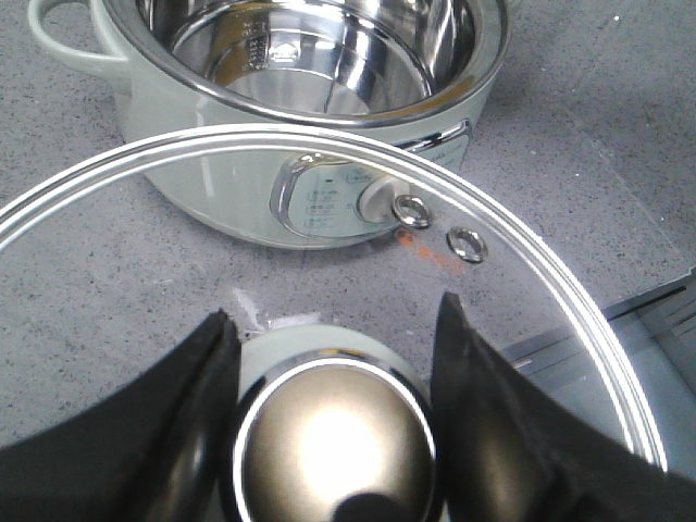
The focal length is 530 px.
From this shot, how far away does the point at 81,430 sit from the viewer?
0.236 feet

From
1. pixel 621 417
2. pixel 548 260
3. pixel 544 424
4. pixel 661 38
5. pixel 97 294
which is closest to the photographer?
pixel 544 424

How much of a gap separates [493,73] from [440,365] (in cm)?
22.8

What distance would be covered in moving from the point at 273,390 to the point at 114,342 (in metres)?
0.253

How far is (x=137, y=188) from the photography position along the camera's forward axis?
0.375 meters

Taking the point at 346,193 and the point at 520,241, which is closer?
the point at 520,241

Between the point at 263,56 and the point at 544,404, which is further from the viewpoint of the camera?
the point at 263,56

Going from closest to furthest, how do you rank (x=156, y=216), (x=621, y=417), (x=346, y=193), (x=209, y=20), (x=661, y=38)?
1. (x=621, y=417)
2. (x=346, y=193)
3. (x=156, y=216)
4. (x=209, y=20)
5. (x=661, y=38)

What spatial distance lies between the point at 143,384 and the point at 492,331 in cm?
30.8

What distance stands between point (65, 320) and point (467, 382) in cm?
28.8

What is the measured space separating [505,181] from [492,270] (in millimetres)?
91

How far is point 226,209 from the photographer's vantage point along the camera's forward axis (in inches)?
12.15

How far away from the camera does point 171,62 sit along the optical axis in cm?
25.8

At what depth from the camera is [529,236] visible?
19.6cm

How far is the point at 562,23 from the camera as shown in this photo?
1.912ft

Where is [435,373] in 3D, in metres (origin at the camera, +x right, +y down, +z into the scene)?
(0.019, 0.030, 0.119)

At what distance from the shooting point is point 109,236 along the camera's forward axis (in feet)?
1.153

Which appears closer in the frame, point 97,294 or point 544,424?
point 544,424

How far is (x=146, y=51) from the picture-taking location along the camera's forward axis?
0.261m

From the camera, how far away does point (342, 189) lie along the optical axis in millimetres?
282

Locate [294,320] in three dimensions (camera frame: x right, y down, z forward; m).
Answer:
(-0.035, 0.053, 0.342)

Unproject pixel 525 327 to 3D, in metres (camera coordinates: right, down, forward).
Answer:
(0.122, 0.063, 0.369)

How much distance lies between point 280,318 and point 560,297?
19.7 cm
